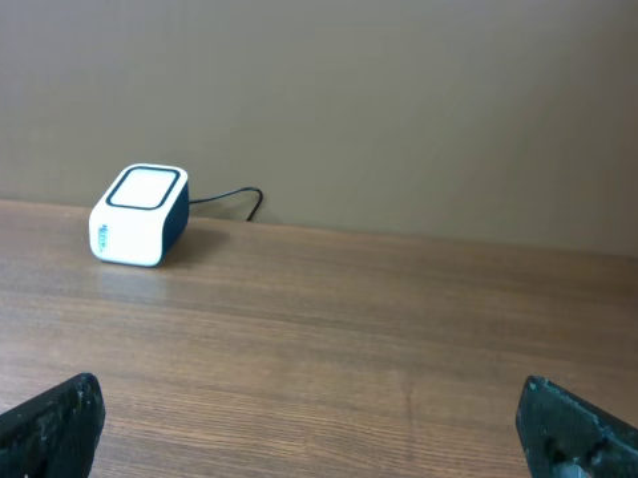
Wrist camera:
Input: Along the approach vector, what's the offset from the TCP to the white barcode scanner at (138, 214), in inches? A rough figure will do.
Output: Approximately 15 inches
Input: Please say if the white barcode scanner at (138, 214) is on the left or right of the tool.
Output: Left
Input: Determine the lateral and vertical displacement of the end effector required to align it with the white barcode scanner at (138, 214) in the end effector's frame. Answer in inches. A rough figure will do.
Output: Left: 8 inches, down: 4 inches
